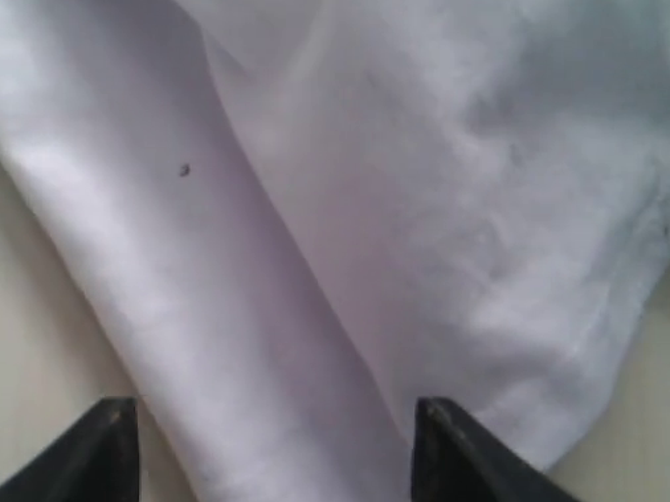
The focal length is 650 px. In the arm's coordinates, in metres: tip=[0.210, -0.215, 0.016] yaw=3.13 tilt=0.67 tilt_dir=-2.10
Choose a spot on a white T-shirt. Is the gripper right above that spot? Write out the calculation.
White T-shirt: at (364, 281)
Going straight down, the gripper lands at: (241, 439)
Offset right in the picture ≈ 0.024 m
Offset up in the picture ≈ 0.034 m
Picture right, in the arm's axes = (cos(yaw), sin(yaw)) = (cos(3.13), sin(3.13)) = (-1.000, 0.012)
Picture up, in the arm's axes = (-sin(yaw), cos(yaw)) = (-0.012, -1.000)
Move = offset right × picture right + offset up × picture up = 0.024 × (-1.000, 0.012) + 0.034 × (-0.012, -1.000) = (-0.024, -0.034) m
Goal = tip + move = (0.210, -0.215) + (-0.024, -0.034) = (0.186, -0.249) m
Length of the move = √((-0.024)² + (-0.034)²) = 0.042 m
Lined up (within 0.02 m)? 0.042 ≥ 0.02, so no
